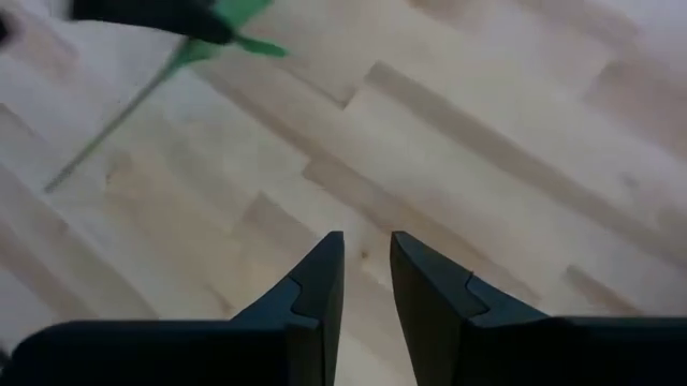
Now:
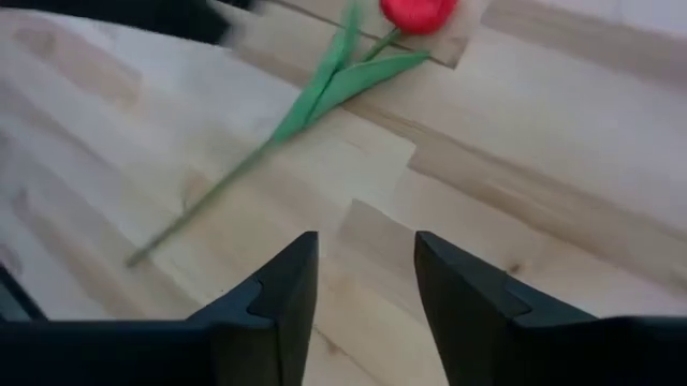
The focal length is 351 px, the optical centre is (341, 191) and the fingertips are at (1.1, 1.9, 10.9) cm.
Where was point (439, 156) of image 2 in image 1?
[325, 169]
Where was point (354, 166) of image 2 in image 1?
[261, 166]
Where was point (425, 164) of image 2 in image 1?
[315, 175]
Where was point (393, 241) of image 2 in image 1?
[286, 229]
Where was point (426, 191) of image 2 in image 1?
[314, 196]
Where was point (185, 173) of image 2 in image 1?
[112, 152]
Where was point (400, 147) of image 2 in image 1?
[297, 158]
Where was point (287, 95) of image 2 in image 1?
[215, 101]
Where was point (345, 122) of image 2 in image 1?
[254, 130]
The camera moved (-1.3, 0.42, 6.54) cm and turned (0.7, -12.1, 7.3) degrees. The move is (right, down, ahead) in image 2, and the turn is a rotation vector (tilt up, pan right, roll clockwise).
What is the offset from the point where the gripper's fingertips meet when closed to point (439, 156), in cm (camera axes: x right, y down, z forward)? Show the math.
In image 1: (325, 169)
Lens distortion: small
Without the rotation = (325, 169) rotated by (-0.7, 12.1, -7.3) degrees = (397, 171)
Disparity in x = 397 − 439 = -42 px
Pixels from centre = 397 − 341 = 56 px
Depth = (focal length × move right − pixels from centre × move ahead) / disparity = (351 × (-1.3) − 56 × 6.54) / (-42) = (-456.3 − 366.24) / (-42) = -822.54 / (-42) = 19.6 cm
Right of the camera = (x − centre x) × depth / focal length = (439 − 341) × 19.6 / 351 = 5.5 cm
Down from the camera = (y − centre y) × depth / focal length = (156 − 191) × 19.6 / 351 = -2.0 cm
From the fingertips = (right, down, depth) − fingertips = (5.5, -2.0, 19.6) − (1.1, 1.9, 10.9) = (4.4, -3.9, 8.7) cm
Would the fingertips close on that exact spot? no
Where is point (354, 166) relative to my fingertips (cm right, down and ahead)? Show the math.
In image 1: (261, 166)
Lens distortion: small
Without the rotation = (261, 166) rotated by (-0.7, 12.1, -7.3) degrees = (334, 176)
Disparity in x = 334 − 354 = -20 px
Pixels from centre = 334 − 341 = -7 px
Depth = (focal length × move right − pixels from centre × move ahead) / disparity = (351 × (-1.3) − (-7) × 6.54) / (-20) = (-456.3 − (-45.78)) / (-20) = -410.52 / (-20) = 20.5 cm
Right of the camera = (x − centre x) × depth / focal length = (354 − 341) × 20.5 / 351 = 0.8 cm
Down from the camera = (y − centre y) × depth / focal length = (166 − 191) × 20.5 / 351 = -1.5 cm
From the fingertips = (right, down, depth) − fingertips = (0.8, -1.5, 20.5) − (1.1, 1.9, 10.9) = (-0.3, -3.4, 9.6) cm
Would the fingertips close on that exact spot? no
